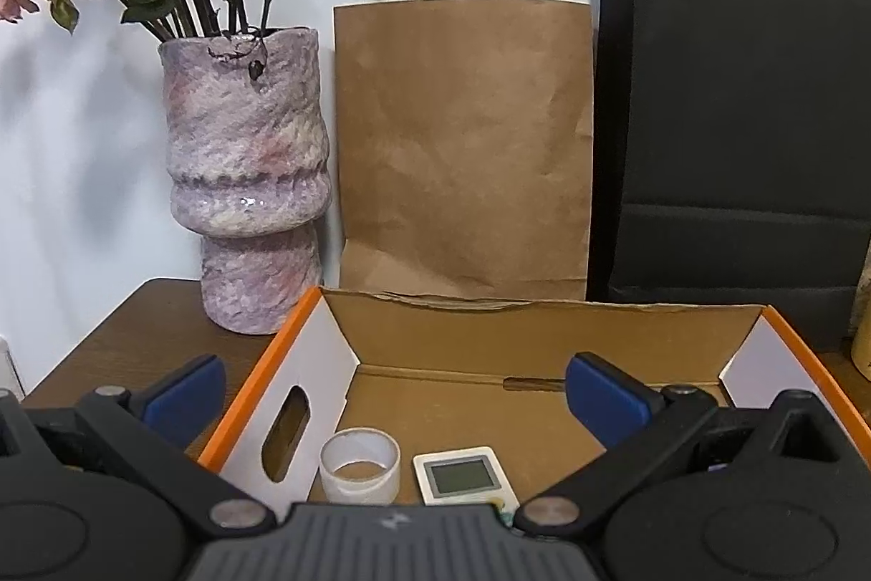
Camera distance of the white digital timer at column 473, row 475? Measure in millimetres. roughly 266 mm
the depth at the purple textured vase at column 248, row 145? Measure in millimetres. roughly 359 mm
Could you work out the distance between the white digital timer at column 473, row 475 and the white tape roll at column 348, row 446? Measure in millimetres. roughly 72 mm
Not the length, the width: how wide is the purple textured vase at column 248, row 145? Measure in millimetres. roughly 123 mm
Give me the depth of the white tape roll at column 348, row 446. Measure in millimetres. roughly 283 mm
